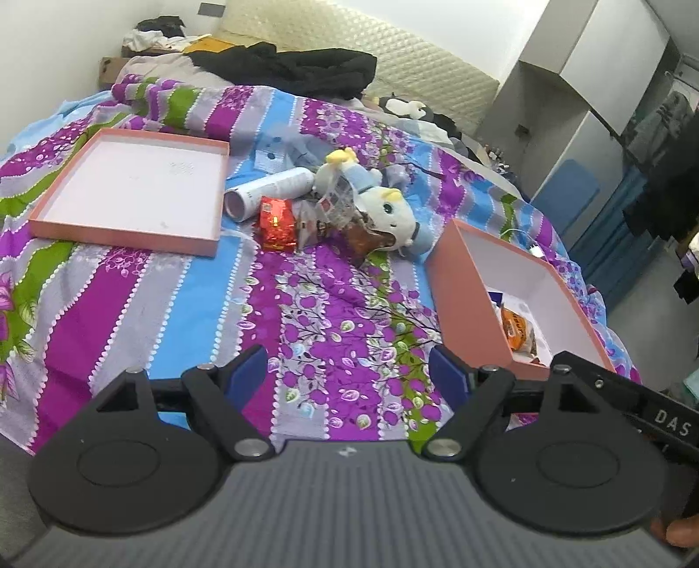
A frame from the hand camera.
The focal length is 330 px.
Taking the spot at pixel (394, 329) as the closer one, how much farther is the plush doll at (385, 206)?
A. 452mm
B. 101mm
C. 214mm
B
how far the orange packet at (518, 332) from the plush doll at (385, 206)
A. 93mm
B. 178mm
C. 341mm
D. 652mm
C
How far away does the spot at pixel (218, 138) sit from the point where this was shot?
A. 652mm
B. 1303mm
A
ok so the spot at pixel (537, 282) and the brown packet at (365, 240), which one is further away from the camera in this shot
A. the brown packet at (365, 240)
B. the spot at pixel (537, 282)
B
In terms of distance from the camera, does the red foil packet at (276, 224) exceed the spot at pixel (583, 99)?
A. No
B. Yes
A
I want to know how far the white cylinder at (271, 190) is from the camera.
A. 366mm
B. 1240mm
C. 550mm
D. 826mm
C
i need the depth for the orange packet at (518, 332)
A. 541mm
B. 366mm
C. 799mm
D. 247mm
A
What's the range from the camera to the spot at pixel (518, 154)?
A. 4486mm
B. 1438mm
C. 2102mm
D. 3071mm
C
